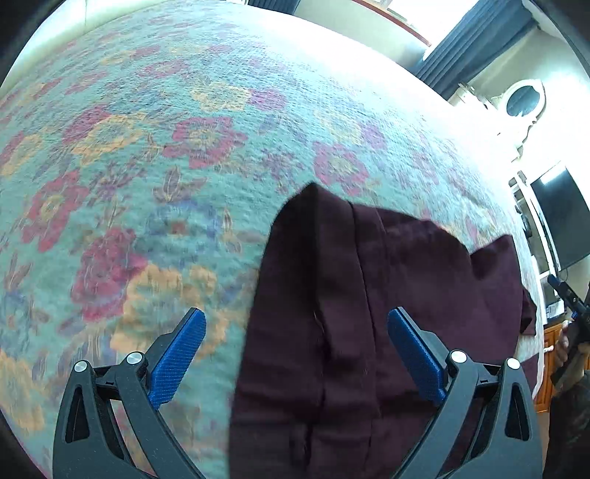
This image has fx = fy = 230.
What is the depth value of the pants at 332,294? A rough figure will do.
14 cm
Give me the direct distance from the pants at 332,294 to the bedspread at 147,165. A rough figure will do.
17 cm
Taking 9.8 cm as the threshold, is the surface at 421,237 beyond it from the camera? Write 1 for yes and 0 for no.
1
Quick one: the surface at 413,258 or the surface at 137,205, which is farther out from the camera?
The surface at 413,258
Depth of the bedspread at 147,165 from the viewer? A rough figure will do.
14 cm
How far is the surface at 208,256 from me, looking through this camera? A rough figure will do.
13 cm
